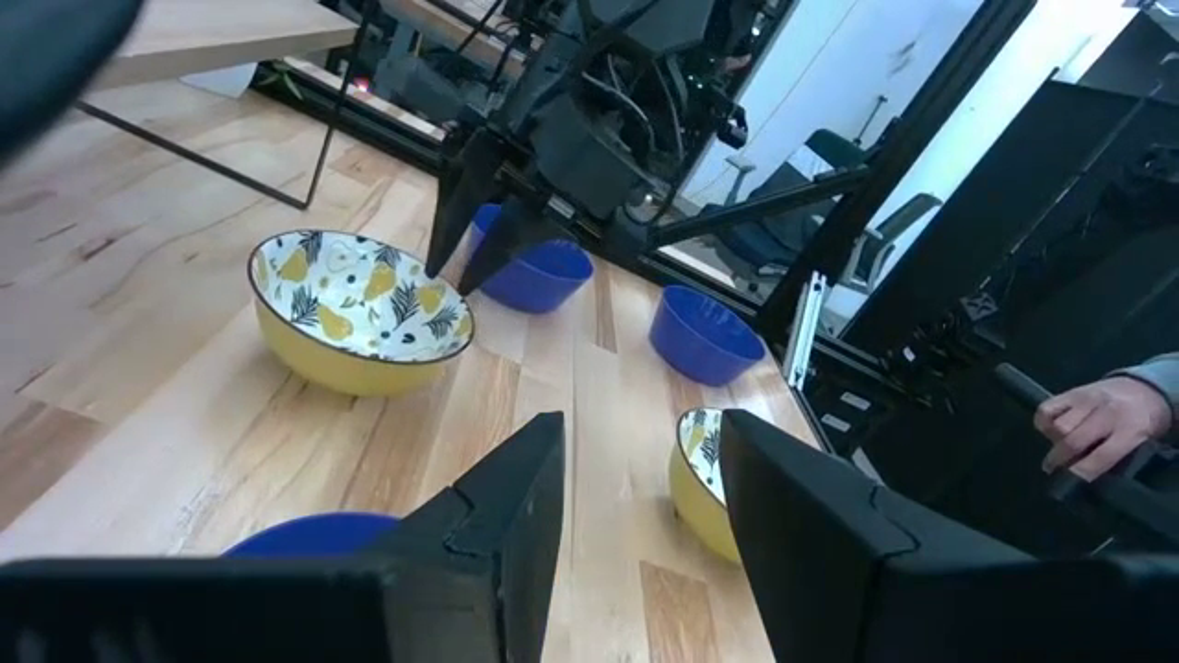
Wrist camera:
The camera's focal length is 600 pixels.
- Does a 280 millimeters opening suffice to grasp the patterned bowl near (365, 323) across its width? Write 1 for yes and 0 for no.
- 1
